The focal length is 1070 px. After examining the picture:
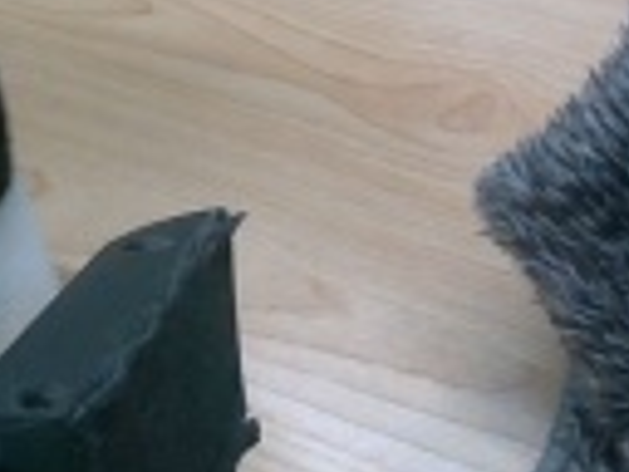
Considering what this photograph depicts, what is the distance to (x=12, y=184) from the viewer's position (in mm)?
191

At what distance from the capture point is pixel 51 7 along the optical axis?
32.1 centimetres

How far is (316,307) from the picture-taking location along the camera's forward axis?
22.9 centimetres

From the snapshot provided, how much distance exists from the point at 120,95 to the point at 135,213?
0.140 feet

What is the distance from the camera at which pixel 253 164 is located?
0.852ft

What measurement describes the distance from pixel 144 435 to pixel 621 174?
0.107 metres

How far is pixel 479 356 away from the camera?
0.210 metres

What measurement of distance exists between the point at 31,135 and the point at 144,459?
0.729 ft

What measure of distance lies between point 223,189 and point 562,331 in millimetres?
105

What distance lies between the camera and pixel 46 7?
12.67 inches

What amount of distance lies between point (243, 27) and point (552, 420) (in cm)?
14.7

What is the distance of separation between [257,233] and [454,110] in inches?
2.15

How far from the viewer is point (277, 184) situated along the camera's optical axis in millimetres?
254

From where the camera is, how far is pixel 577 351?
0.178 metres

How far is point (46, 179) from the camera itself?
0.276 metres

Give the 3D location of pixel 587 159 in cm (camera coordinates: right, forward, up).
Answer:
(4.3, 16.4, 1.2)

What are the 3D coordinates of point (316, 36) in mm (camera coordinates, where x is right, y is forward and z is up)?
(2, 283, 52)

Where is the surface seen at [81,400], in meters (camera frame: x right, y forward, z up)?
(-0.014, 0.071, -0.010)
